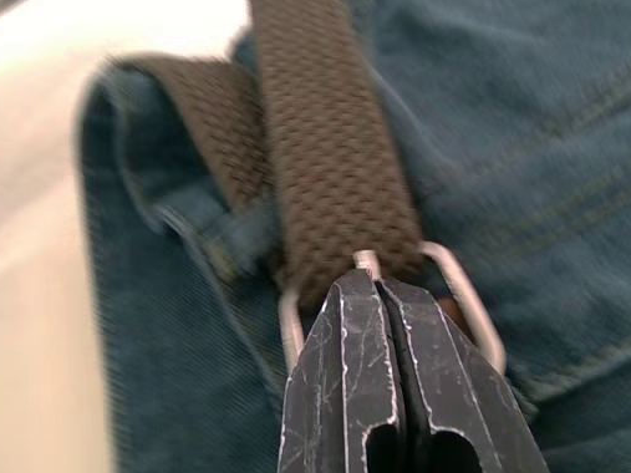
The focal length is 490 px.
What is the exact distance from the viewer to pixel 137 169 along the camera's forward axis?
0.165 metres

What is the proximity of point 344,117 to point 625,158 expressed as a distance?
73 mm

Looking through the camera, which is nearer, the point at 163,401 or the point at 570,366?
the point at 570,366

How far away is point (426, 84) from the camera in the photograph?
0.173 metres

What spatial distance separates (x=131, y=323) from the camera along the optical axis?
140 millimetres

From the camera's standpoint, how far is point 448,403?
2.35 inches

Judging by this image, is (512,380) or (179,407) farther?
(179,407)

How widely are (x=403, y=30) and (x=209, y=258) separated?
132 mm

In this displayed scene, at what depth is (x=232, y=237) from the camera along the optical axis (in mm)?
121

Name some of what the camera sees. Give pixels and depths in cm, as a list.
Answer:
- buckle (472, 310): 9.5 cm

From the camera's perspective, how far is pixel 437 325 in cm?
7.2

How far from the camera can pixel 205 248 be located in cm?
12.3

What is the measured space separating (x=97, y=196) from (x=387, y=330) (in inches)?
4.87

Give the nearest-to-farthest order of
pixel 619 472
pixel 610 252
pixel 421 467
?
1. pixel 421 467
2. pixel 619 472
3. pixel 610 252

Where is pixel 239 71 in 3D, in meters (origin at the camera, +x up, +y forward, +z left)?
(0.053, 0.158, 0.024)

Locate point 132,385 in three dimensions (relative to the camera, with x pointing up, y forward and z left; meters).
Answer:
(-0.039, 0.129, 0.047)

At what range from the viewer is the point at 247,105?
0.476 feet

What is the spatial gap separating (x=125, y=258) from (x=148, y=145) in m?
0.038
